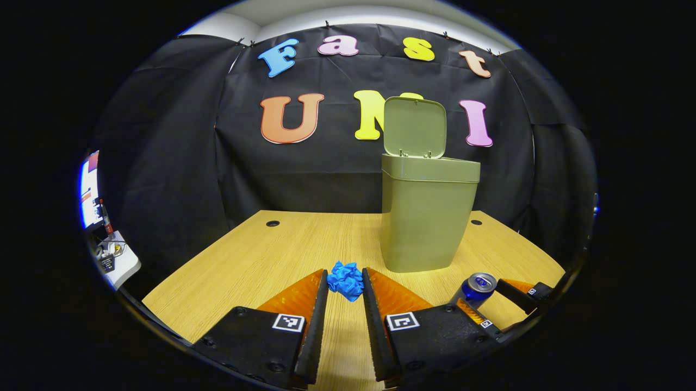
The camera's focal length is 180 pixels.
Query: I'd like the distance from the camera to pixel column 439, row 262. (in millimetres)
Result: 312 mm
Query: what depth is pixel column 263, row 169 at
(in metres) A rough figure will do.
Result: 0.71 m
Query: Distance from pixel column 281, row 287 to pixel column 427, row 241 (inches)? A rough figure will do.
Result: 12 in
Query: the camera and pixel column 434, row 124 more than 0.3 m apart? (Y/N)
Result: Y
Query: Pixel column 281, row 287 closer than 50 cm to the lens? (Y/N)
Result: Y
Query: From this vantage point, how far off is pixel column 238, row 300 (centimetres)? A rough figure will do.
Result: 22 cm
